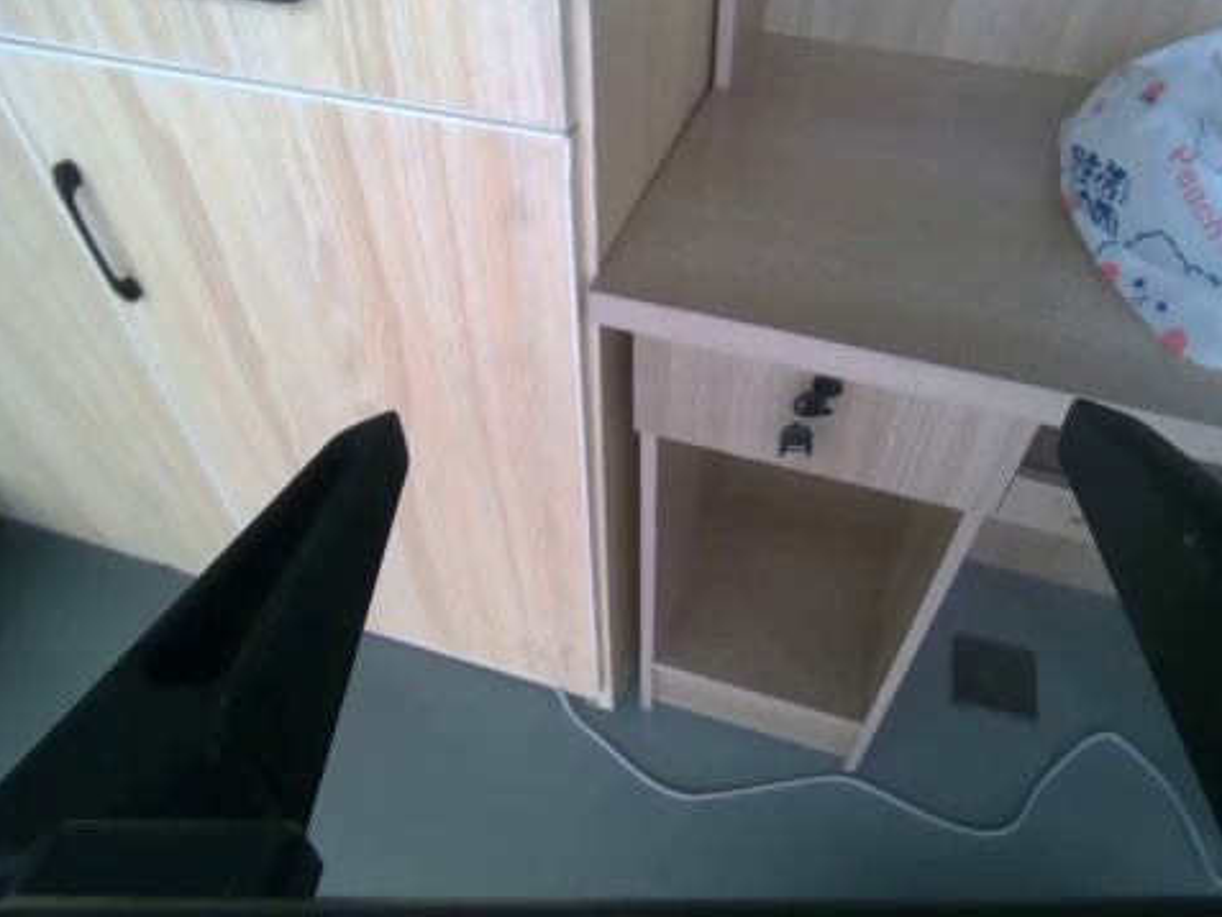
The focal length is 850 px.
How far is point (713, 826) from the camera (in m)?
0.962
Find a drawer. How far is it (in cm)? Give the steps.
Pixel: (920, 446)
Edges: (636, 382), (1016, 469)
Span in pixels = sqrt((1016 - 636)^2 + (469 - 382)^2) = 390 px
Actual span: about 26.7 cm
Depth = focal length * actual span / span in pixels = 850 * 26.7 / 390 = 58.2 cm
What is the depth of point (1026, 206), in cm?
62.1
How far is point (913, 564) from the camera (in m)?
0.826
